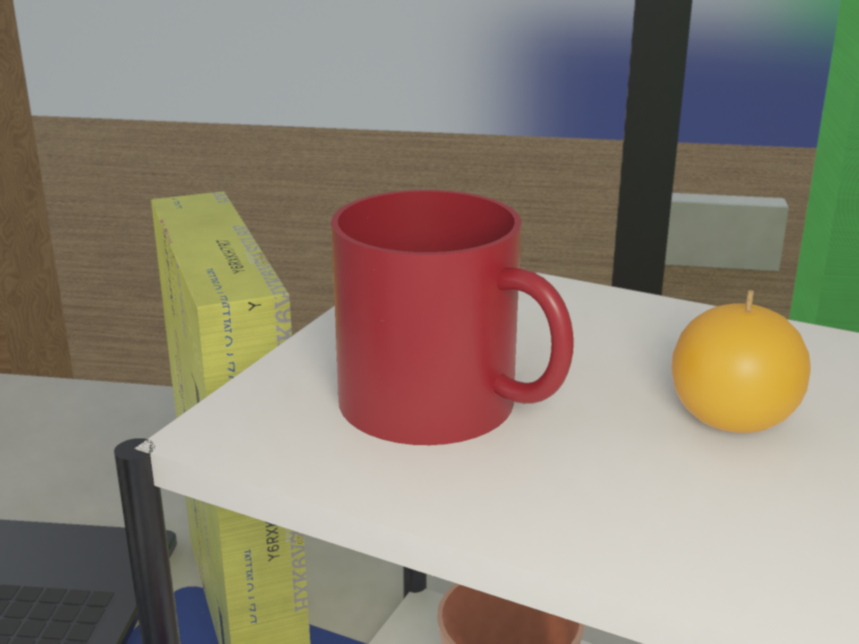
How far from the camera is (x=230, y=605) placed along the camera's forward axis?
69.8 cm

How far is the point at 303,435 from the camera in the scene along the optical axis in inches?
19.63

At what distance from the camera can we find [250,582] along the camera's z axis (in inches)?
27.40

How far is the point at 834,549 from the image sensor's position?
42.2cm

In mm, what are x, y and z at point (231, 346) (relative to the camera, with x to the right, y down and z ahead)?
(-116, 14, 622)

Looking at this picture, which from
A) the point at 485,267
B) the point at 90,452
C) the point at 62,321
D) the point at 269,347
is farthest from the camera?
the point at 62,321

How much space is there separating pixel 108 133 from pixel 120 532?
4426 millimetres

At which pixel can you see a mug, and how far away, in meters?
[436,316], 0.462 meters

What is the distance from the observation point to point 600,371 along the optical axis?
556mm

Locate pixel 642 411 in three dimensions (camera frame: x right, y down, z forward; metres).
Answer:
(0.104, 0.044, 0.519)

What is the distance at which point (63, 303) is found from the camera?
3271mm

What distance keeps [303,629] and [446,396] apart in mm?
318

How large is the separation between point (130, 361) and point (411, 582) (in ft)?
7.40

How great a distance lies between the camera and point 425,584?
2.712 feet

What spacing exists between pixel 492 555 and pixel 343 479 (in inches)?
3.20

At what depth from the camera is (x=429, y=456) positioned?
48.2 cm

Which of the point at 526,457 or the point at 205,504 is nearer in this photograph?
the point at 526,457
